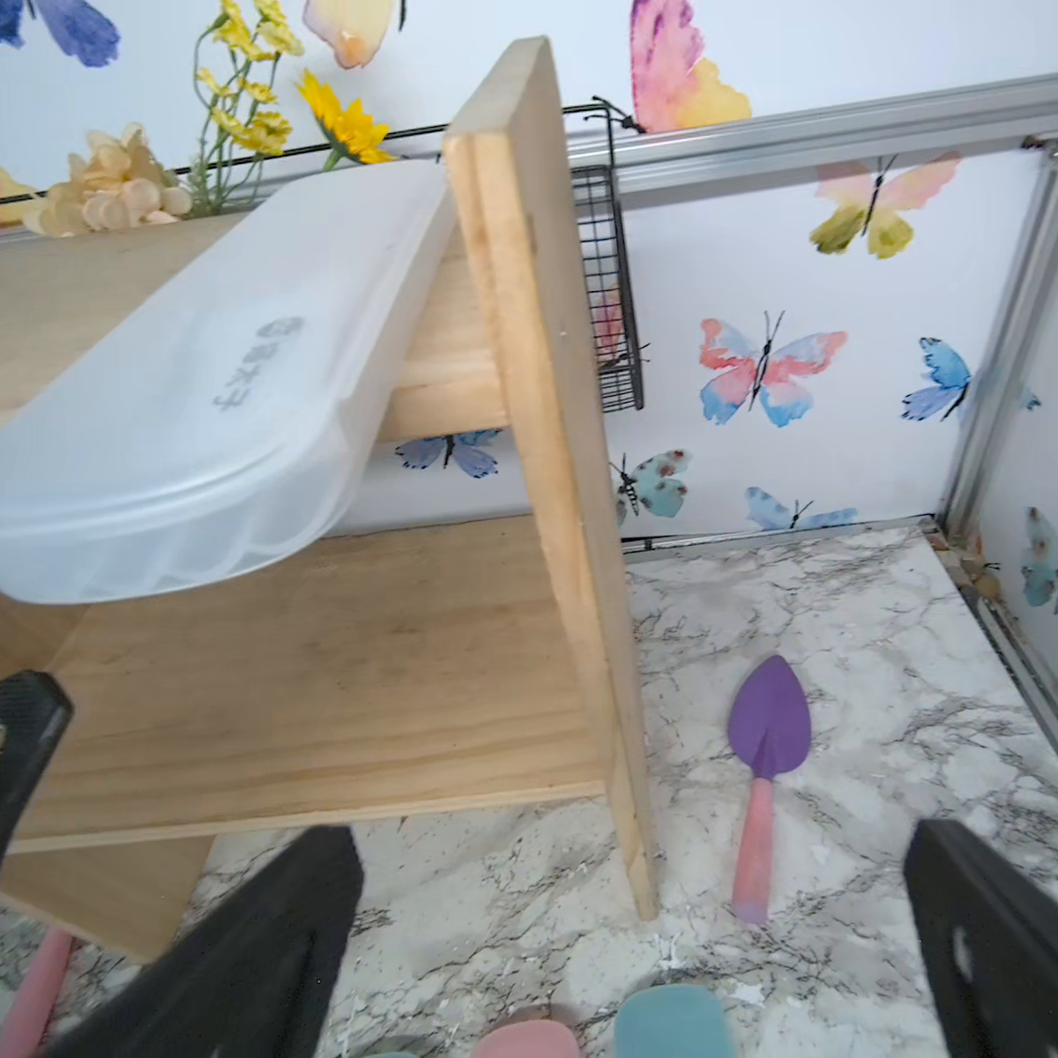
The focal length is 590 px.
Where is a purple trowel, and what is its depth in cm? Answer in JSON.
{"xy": [772, 711], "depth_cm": 54.3}
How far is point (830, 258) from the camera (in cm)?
53.7
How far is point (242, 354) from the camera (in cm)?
13.9
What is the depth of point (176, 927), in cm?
47.6
